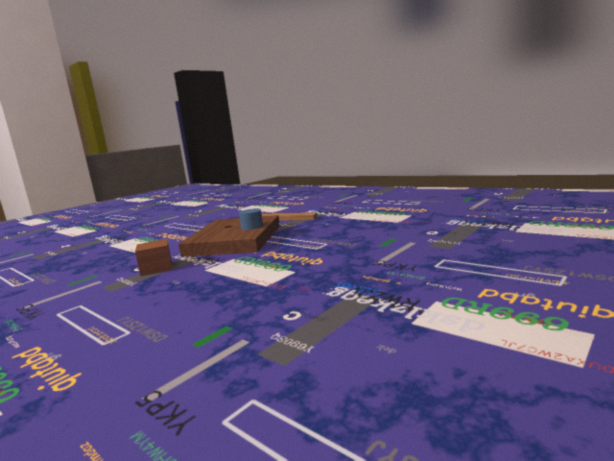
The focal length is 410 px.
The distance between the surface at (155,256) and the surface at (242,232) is 9.8 cm.
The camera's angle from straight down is 76 deg.
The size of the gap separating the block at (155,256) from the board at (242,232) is 1.5 cm.
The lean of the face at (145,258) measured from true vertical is 0 deg.
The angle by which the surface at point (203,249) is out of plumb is 0 deg.
